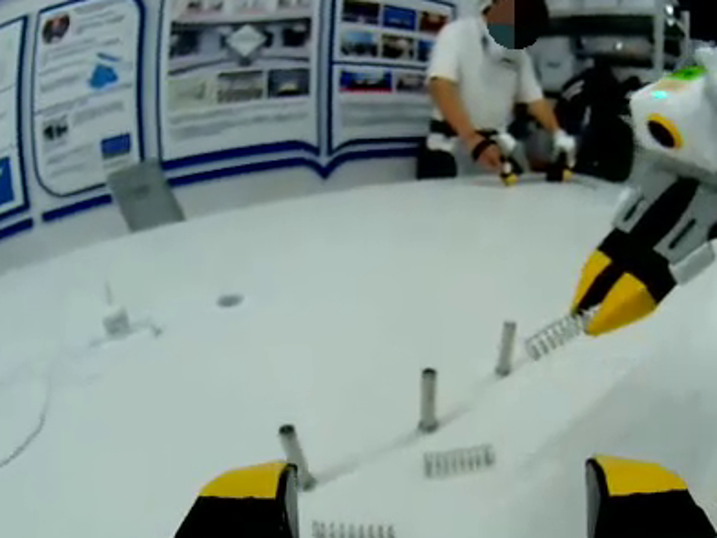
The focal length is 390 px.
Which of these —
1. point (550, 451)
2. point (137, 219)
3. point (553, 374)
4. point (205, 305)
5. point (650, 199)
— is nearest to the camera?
point (650, 199)

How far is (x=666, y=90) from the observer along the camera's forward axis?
152 mm

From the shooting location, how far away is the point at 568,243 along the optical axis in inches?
27.12

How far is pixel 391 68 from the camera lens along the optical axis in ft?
7.610

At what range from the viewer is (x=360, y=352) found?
402 mm

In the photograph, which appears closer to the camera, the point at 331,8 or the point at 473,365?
the point at 473,365

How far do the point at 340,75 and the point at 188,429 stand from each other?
230.6 centimetres

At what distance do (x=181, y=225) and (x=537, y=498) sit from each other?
979 mm

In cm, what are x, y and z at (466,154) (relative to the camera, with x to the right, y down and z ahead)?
(42.1, -46.9, 147.1)

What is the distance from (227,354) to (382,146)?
229.8 centimetres

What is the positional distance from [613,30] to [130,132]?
10.295 ft

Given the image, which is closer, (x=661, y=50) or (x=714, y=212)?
(x=714, y=212)

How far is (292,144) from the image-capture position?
7.288ft

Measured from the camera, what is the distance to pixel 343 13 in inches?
79.92

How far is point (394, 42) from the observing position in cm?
226.2

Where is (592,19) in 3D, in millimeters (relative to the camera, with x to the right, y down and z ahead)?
(1464, -1744, 1860)

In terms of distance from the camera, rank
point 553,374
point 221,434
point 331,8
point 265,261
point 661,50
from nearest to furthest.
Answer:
point 221,434, point 553,374, point 265,261, point 661,50, point 331,8

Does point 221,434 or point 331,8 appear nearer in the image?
point 221,434

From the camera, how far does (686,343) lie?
0.341m

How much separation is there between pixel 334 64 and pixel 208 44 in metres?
0.787

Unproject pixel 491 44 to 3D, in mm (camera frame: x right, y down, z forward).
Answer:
(487, -909, 1295)

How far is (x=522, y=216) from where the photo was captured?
87.1 centimetres

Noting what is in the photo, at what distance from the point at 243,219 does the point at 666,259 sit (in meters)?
0.906
